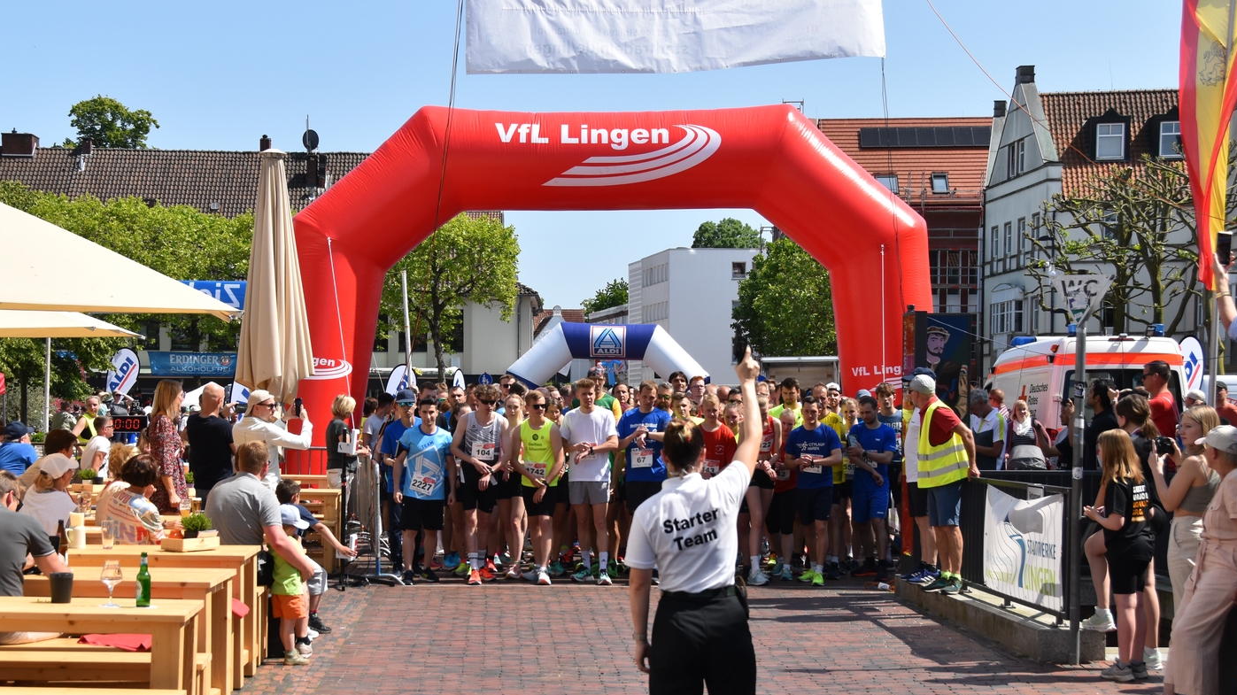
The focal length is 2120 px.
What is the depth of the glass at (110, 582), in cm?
915.0
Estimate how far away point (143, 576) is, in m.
9.47
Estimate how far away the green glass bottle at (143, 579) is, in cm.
950.0
